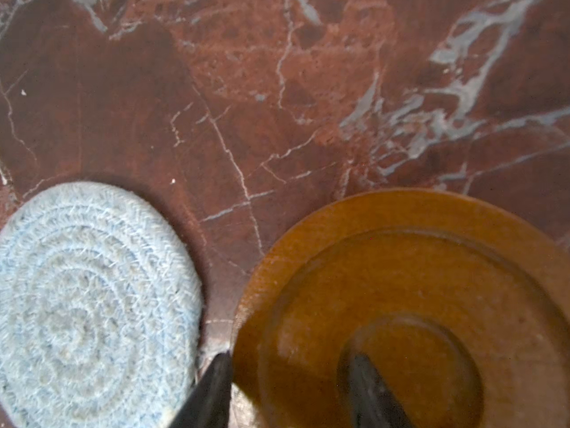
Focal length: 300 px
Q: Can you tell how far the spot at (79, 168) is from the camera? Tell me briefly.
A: Around 5.0 inches.
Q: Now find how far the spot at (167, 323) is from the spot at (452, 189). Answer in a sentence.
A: My estimate is 4.2 inches.
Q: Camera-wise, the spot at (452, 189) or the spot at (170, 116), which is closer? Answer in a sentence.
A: The spot at (452, 189) is nearer.
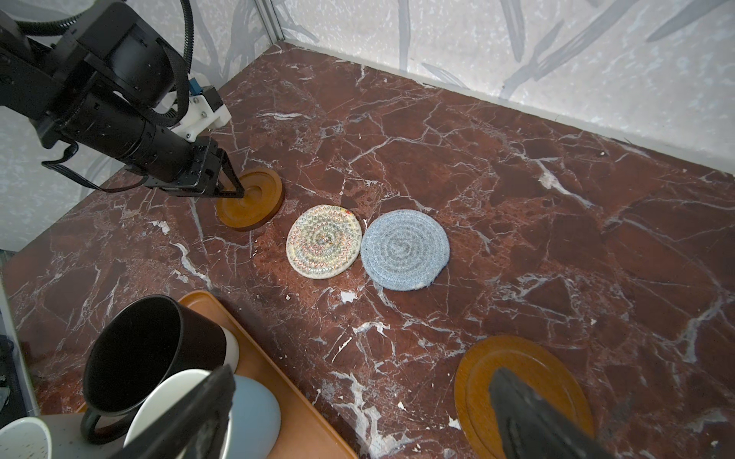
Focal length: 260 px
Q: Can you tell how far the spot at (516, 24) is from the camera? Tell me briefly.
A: Around 14.4 inches.
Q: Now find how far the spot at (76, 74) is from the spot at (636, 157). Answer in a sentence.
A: My estimate is 23.6 inches.
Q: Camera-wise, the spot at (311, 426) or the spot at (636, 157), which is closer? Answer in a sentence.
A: The spot at (311, 426) is nearer.
